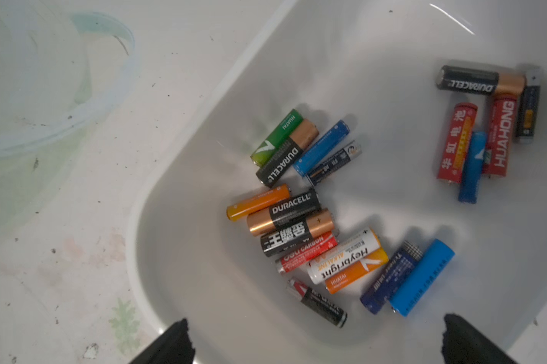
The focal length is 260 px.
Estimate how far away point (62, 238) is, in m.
0.19
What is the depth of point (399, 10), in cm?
18.4
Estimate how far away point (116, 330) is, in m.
0.19
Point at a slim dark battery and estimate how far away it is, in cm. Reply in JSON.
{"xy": [530, 96], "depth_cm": 16.8}
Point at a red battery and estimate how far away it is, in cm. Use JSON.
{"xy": [466, 110], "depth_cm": 16.9}
